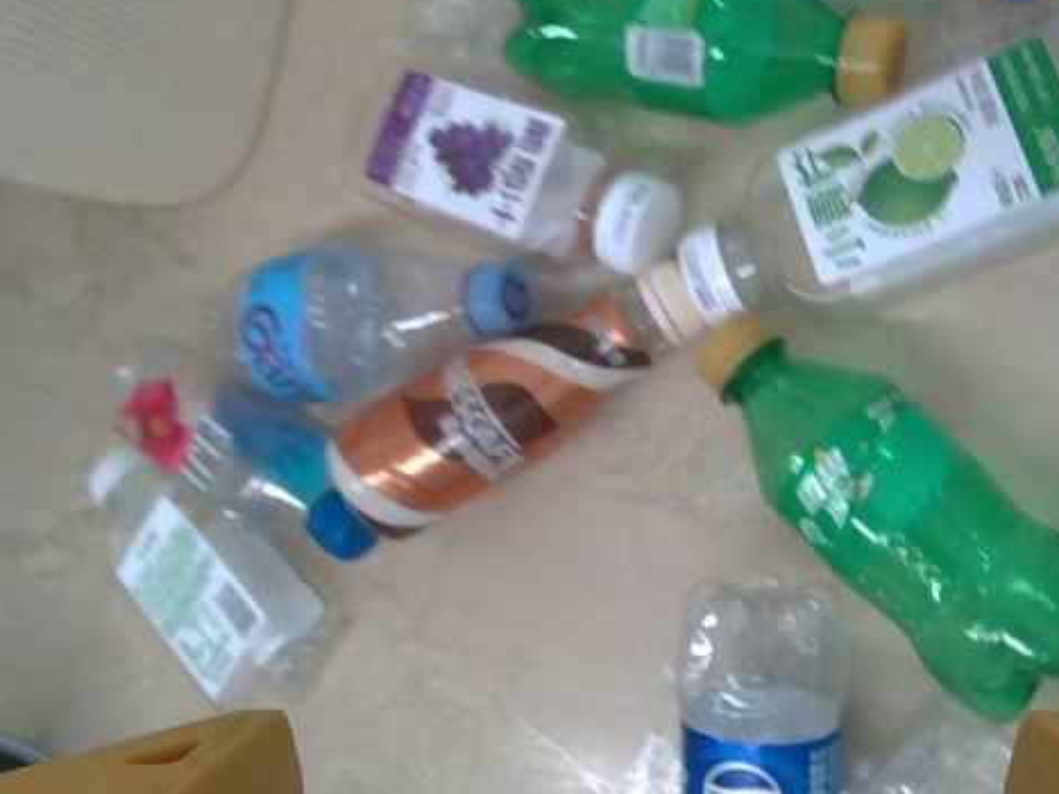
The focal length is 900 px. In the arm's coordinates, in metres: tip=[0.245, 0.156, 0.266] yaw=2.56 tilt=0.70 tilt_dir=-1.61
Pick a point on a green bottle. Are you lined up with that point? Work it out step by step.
Green bottle: at (1001, 602)
Spot straight below the gripper: (916, 614)
Gap right in the picture ≈ 0.026 m
Gap up in the picture ≈ 0.005 m
Picture right, in the arm's axes = (cos(yaw), sin(yaw)) = (cos(2.56), sin(2.56)) = (-0.836, 0.549)
Picture up, in the arm's axes = (-sin(yaw), cos(yaw)) = (-0.549, -0.836)
Move = gap right × picture right + gap up × picture up = 0.026 × (-0.836, 0.549) + 0.005 × (-0.549, -0.836) = (-0.024, 0.010) m
New position = tip + move = (0.245, 0.156) + (-0.024, 0.010) = (0.221, 0.166) m
Length of the move = √((-0.024)² + 0.010²) = 0.026 m
Lined up (within 0.02 m)? 0.026 ≥ 0.02, so no
